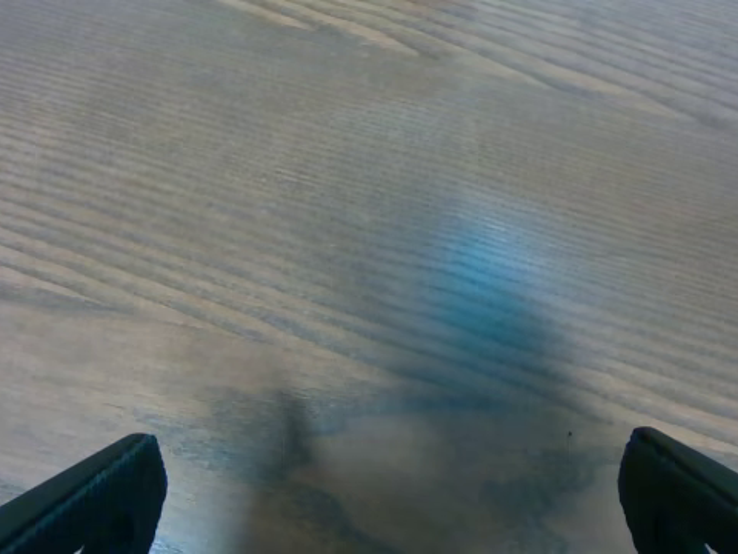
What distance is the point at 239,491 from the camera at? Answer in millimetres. Around 165 millimetres
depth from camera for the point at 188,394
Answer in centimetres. Around 17.8 centimetres
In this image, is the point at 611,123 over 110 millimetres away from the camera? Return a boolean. True
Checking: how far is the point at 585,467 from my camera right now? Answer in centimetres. Around 17.7 centimetres
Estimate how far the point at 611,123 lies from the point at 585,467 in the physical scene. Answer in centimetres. Around 18.2 centimetres
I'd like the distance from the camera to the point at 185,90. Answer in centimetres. Around 24.8 centimetres
